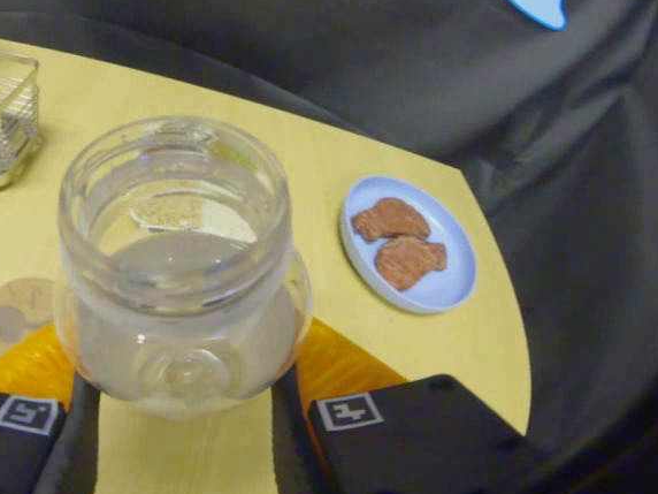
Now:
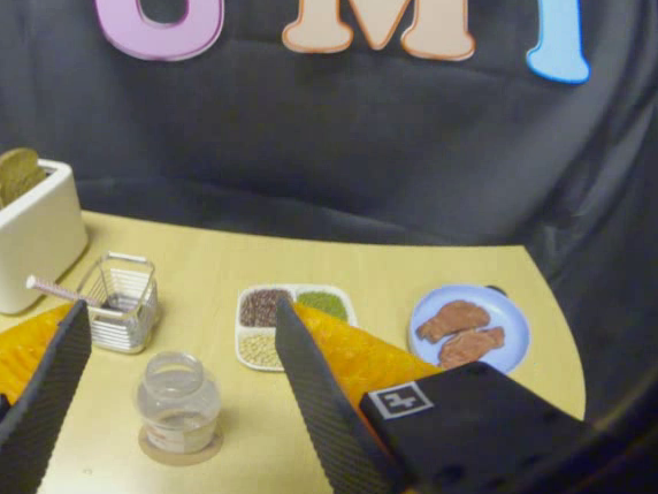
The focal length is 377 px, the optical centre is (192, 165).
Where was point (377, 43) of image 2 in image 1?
out of view
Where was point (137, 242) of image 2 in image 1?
[31, 75]
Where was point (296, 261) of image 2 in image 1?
[213, 111]
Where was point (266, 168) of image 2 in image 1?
[194, 22]
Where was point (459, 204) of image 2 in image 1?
[400, 103]
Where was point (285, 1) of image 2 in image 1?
out of view
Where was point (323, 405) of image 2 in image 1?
on the gripper
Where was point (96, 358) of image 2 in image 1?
out of view
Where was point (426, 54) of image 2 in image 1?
out of view
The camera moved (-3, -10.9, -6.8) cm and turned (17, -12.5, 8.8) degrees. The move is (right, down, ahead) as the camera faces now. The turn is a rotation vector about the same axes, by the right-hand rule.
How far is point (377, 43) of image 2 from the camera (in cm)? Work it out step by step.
In image 1: out of view, so can't triangulate
Depth ≈ 53.4 cm
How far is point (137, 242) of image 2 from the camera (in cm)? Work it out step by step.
In image 1: (31, 75)
Lens distortion: too large to triangulate
Depth ≈ 60.4 cm
